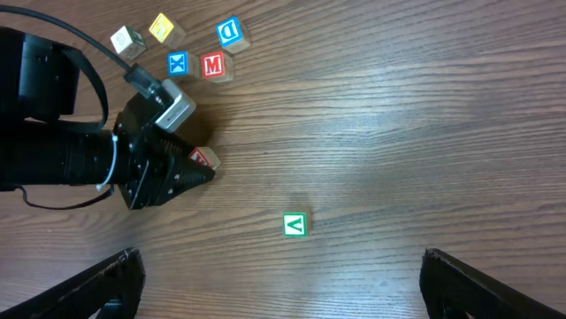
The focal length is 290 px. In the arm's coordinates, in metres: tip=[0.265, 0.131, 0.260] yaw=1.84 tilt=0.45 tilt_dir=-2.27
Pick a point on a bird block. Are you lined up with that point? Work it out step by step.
Bird block: pixel (128, 42)
Where the gripper would land: (338, 174)
Gap right in the image ≈ -0.291 m
Gap up in the image ≈ 0.176 m
Image right, in the arm's axes = (cos(yaw), sin(yaw)) = (cos(1.84), sin(1.84)) = (-0.266, 0.964)
Image up, in the arm's axes = (-sin(yaw), cos(yaw)) = (-0.964, -0.266)
Move = gap right × image right + gap up × image up = -0.291 × (-0.266, 0.964) + 0.176 × (-0.964, -0.266) = (-0.092, -0.327) m
New position = tip + move = (0.265, 0.131) + (-0.092, -0.327) = (0.173, -0.196) m
Length of the move = √((-0.092)² + (-0.327)²) = 0.340 m
Lined up (within 0.02 m)? 0.340 ≥ 0.02, so no
